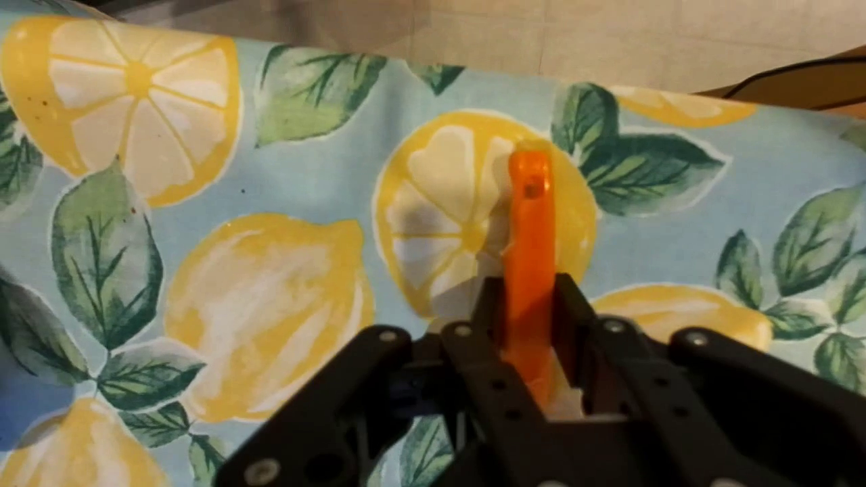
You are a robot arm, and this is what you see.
The span of the slim orange handle from edge to edge is 1.5 centimetres.
The camera's distance to the slim orange handle comes out to 15.3 centimetres.
From where the picture was taken, the lemon cloth is about 16.6 centimetres away.
